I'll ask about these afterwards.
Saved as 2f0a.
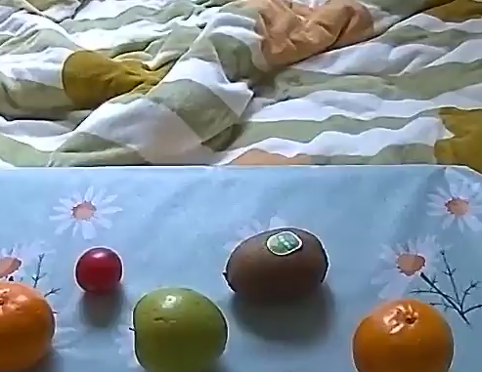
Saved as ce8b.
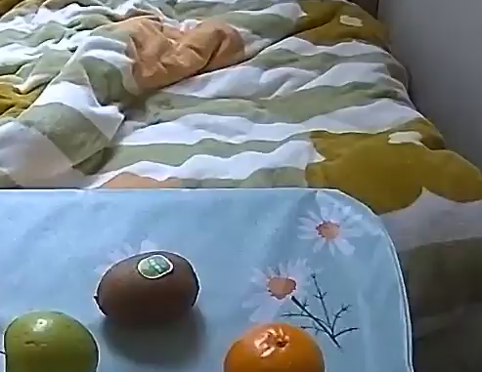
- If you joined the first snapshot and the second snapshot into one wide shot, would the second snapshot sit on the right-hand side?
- yes
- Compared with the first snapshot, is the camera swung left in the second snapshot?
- no
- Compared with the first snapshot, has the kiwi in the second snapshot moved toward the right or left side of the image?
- left
